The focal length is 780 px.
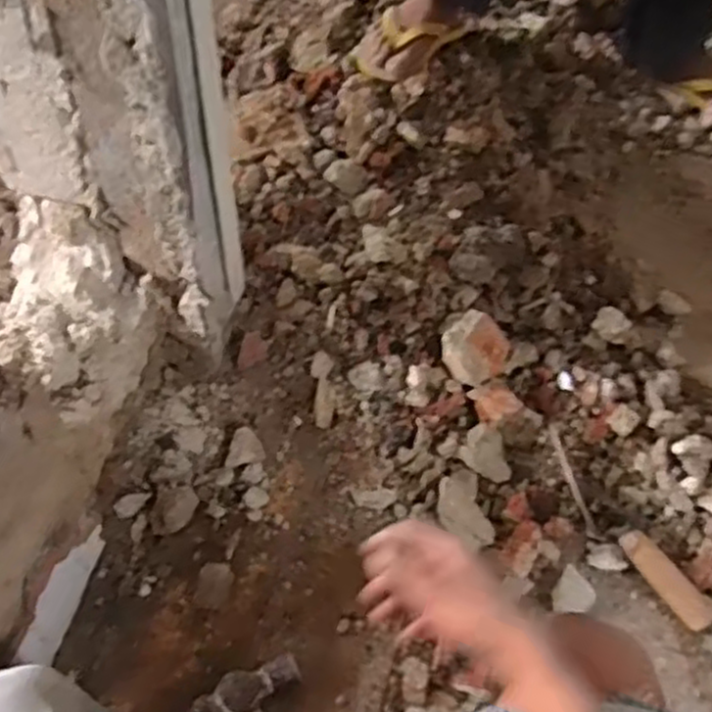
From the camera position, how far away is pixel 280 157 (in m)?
1.044

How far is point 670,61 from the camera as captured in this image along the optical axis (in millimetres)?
1389

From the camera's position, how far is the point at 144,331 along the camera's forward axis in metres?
0.882

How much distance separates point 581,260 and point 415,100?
322 mm

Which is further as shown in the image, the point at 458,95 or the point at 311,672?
the point at 458,95

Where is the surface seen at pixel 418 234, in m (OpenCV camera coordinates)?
(0.080, -0.156, 0.999)

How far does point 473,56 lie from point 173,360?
2.166 ft

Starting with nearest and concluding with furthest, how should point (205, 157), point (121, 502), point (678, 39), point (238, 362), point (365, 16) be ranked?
point (205, 157)
point (121, 502)
point (238, 362)
point (365, 16)
point (678, 39)

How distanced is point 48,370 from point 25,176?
196mm

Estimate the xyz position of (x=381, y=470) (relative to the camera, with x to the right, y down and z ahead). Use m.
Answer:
(0.030, 0.137, 0.928)

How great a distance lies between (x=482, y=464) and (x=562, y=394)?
5.53 inches

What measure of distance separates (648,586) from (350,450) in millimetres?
371

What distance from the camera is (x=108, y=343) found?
2.771ft

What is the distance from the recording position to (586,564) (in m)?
0.916

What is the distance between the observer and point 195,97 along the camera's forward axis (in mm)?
706

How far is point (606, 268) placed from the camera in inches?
43.68

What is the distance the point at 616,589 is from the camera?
2.971 feet

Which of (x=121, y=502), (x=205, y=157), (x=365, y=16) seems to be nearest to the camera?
(x=205, y=157)

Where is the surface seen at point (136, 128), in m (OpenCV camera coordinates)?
(-0.191, -0.198, 0.672)

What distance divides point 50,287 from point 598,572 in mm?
700

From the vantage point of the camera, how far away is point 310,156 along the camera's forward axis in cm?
104.4

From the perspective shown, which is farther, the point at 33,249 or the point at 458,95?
the point at 458,95
